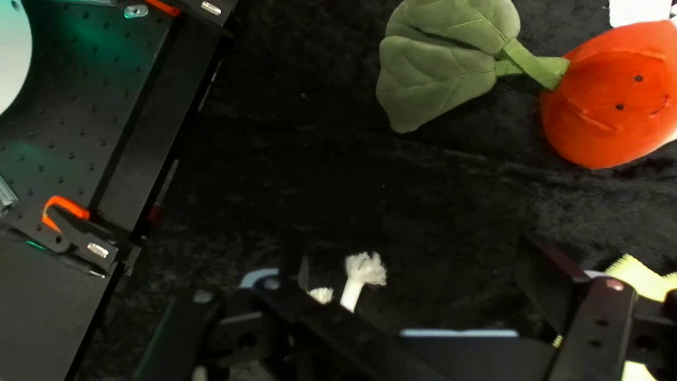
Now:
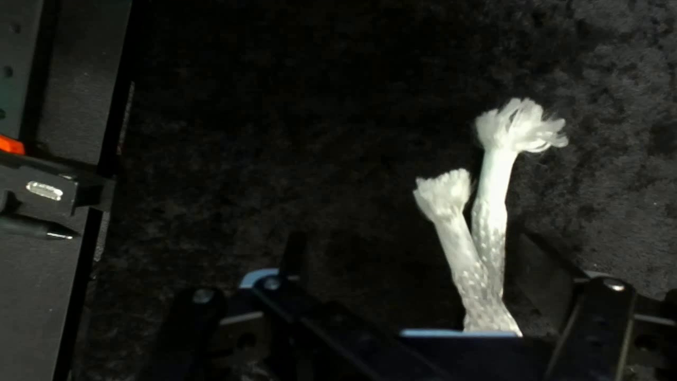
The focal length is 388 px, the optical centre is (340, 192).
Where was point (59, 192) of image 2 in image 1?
[105, 252]
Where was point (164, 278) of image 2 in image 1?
[155, 317]
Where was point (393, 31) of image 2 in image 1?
[310, 198]
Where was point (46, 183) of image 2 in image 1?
[99, 245]
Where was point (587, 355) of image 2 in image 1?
on the gripper
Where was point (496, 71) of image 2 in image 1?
[363, 231]
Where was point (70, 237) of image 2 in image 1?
[103, 276]
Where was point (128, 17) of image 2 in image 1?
[171, 145]
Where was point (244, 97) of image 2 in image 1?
[222, 218]
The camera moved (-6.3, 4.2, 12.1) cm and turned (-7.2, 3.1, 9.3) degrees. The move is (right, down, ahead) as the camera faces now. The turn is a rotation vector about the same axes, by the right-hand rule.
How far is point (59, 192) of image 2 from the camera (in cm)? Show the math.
Same point in image 1: (105, 252)
Lens distortion: small
Without the rotation = (105, 252) rotated by (7.2, -3.1, -9.3) degrees = (89, 244)
Parallax in y = 244 - 192 = 52 px
Pixels from centre = 244 - 192 = 52 px
Depth = (focal length × move down - pixels from centre × move ahead) / parallax = (388 × 4.2 - 52 × 12.1) / 52 = (1629.6 - 629.2) / 52 = 1000.4 / 52 = 19.2 cm
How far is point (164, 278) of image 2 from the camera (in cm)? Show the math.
Same point in image 1: (155, 317)
Lens distortion: small
Without the rotation = (155, 317) rotated by (7.2, -3.1, -9.3) degrees = (155, 297)
Parallax in y = 297 - 278 = 19 px
Pixels from centre = 297 - 192 = 105 px
Depth = (focal length × move down - pixels from centre × move ahead) / parallax = (388 × 4.2 - 105 × 12.1) / 19 = (1629.6 - 1270.5) / 19 = 359.1 / 19 = 18.9 cm
